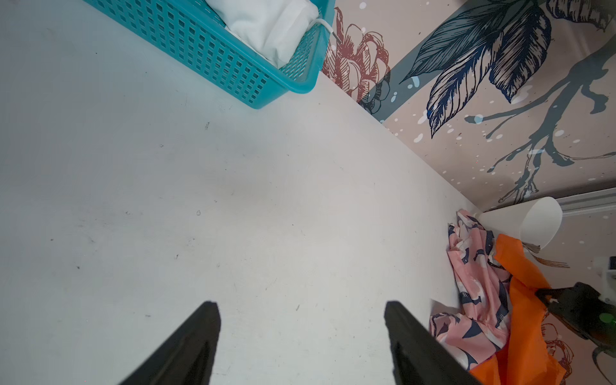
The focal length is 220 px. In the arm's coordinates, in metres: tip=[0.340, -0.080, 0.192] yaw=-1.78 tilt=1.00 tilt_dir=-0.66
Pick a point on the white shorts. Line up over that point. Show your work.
White shorts: pixel (266, 23)
Going straight down, the gripper lands at: (211, 295)
Gap right in the image ≈ 0.013 m
Gap up in the image ≈ 0.351 m
Image right, in the arm's axes = (cos(yaw), sin(yaw)) = (cos(-1.78), sin(-1.78)) = (-0.208, -0.978)
Image up, in the arm's axes = (-sin(yaw), cos(yaw)) = (0.978, -0.208)
Move = gap right × image right + gap up × image up = 0.013 × (-0.208, -0.978) + 0.351 × (0.978, -0.208) = (0.341, -0.086) m
Goal = tip + move = (0.340, -0.080) + (0.341, -0.086) = (0.681, -0.166) m
Distance to move = √(0.341² + (-0.086)²) = 0.352 m
Lined up already (within 0.02 m)? 0.352 ≥ 0.02, so no
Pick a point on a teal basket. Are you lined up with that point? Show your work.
Teal basket: pixel (213, 50)
Going straight down, the gripper lands at: (211, 295)
Gap right in the image ≈ -0.049 m
Gap up in the image ≈ 0.236 m
Image right, in the arm's axes = (cos(yaw), sin(yaw)) = (cos(-1.78), sin(-1.78)) = (-0.208, -0.978)
Image up, in the arm's axes = (-sin(yaw), cos(yaw)) = (0.978, -0.208)
Move = gap right × image right + gap up × image up = -0.049 × (-0.208, -0.978) + 0.236 × (0.978, -0.208) = (0.241, -0.001) m
Goal = tip + move = (0.340, -0.080) + (0.241, -0.001) = (0.581, -0.081) m
Distance to move = √(0.241² + (-0.001)²) = 0.241 m
Lined up (within 0.02 m)? 0.241 ≥ 0.02, so no
